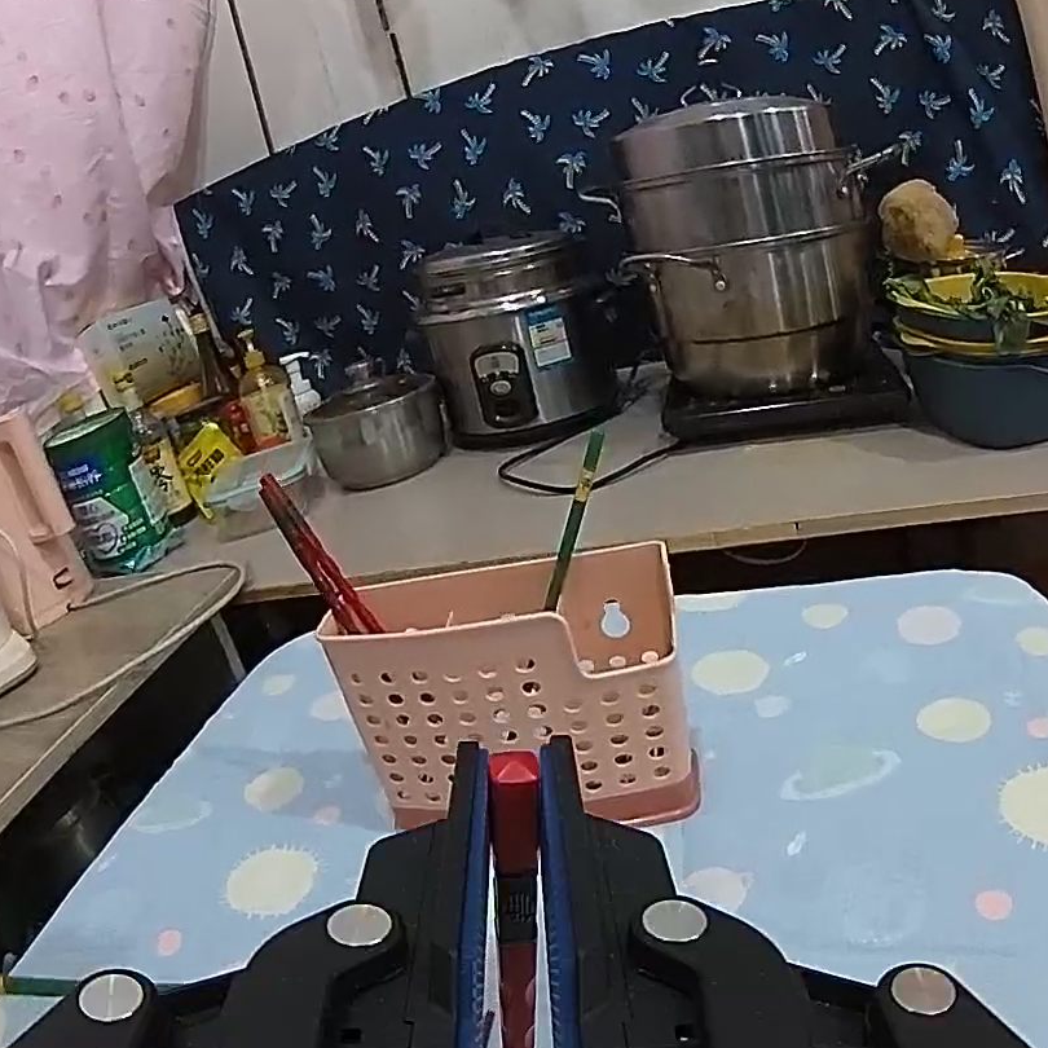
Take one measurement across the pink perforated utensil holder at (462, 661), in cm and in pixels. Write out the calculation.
Actual span ≈ 18.0 cm
Edge pixels: (358, 728), (681, 677)
Span in the image = √((681 - 358)² + (728 - 677)²) = 327 px
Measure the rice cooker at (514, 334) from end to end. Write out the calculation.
Actual span ≈ 25.7 cm
Edge pixels: (504, 239), (526, 441)
Span in the image = √((526 - 504)² + (441 - 239)²) = 203 px
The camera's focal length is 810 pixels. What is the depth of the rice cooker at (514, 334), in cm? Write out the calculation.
Distance = focal length · actual span / span in the image = 810 · 25.7 / 203 = 102.5 cm
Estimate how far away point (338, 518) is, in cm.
96.7
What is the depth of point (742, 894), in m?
0.368
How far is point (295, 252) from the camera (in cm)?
127.2
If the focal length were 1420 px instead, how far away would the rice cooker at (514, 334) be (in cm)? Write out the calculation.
Distance = focal length · actual span / span in the image = 1420 · 25.7 / 203 = 179.8 cm
